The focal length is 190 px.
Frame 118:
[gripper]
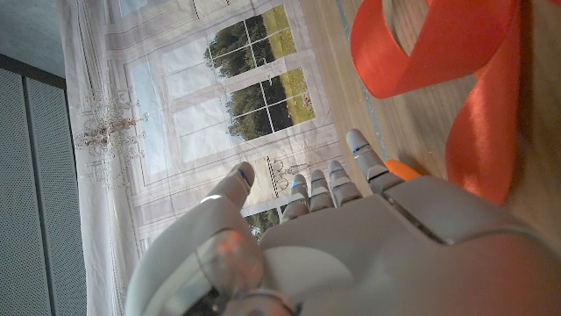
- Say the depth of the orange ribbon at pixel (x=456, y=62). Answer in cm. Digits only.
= 11.3
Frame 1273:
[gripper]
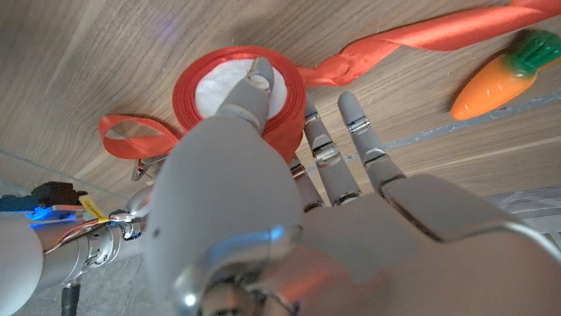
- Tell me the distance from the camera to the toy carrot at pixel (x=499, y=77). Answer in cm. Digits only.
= 19.7
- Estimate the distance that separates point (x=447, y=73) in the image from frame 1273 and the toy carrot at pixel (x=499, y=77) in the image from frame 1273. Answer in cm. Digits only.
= 4.2
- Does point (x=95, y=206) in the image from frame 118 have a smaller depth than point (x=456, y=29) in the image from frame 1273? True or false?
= false
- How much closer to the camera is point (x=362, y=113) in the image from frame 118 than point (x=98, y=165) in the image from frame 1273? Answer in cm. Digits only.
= 13.7
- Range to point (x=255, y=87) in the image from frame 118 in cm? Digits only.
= 58.2
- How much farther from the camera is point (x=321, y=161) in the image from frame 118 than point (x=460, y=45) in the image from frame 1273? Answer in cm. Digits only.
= 35.2
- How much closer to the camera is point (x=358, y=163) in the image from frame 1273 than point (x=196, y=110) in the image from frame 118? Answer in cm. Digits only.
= 22.9
